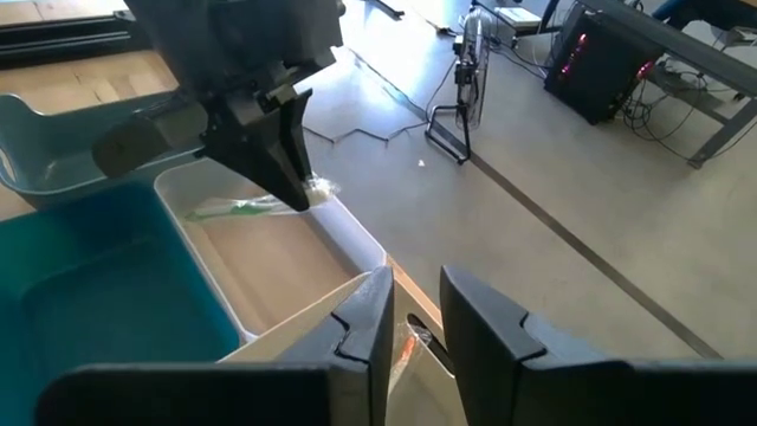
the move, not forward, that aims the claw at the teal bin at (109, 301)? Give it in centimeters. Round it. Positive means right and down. (-24, 12)
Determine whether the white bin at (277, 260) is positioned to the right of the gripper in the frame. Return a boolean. False
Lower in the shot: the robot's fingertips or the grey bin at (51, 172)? The robot's fingertips
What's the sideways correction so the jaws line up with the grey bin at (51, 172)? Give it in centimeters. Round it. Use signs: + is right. -34
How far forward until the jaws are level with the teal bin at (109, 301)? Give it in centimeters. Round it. 17
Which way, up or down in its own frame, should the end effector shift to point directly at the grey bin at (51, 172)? down
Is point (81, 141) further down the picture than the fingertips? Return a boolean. False
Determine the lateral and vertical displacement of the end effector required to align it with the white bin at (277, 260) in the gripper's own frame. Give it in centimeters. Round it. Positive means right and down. (-12, 12)
